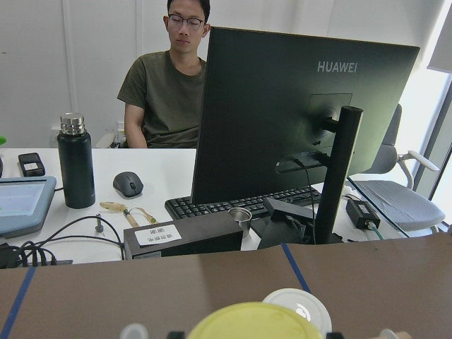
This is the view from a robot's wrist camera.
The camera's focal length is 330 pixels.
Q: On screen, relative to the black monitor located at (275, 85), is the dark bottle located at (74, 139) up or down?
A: down
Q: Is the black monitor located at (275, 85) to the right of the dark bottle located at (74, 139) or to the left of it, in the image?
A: right
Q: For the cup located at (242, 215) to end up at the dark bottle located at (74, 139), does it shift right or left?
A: left
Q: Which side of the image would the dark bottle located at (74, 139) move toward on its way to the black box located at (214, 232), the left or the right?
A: right
